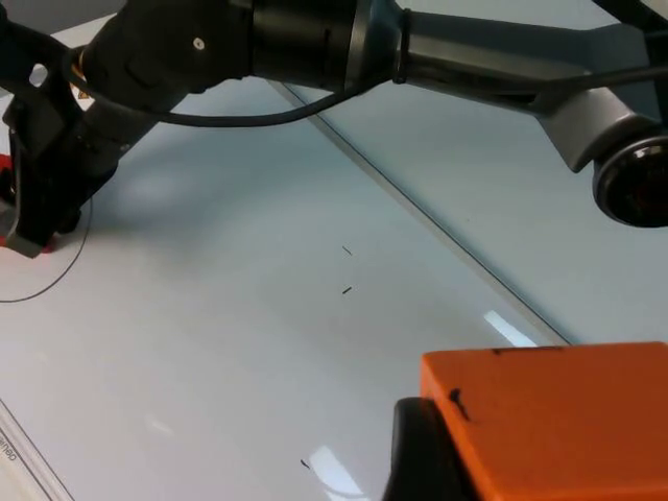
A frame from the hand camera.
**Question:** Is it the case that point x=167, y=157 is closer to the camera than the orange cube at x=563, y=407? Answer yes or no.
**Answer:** No

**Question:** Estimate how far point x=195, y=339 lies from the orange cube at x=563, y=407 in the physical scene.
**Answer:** It's about 41.2 cm.

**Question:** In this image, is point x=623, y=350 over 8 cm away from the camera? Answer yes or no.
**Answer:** Yes

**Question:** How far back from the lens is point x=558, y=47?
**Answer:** That's 33.4 cm.

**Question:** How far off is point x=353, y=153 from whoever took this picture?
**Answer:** It's roughly 63.3 cm from the lens.

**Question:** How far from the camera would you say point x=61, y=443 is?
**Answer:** About 42.8 cm.

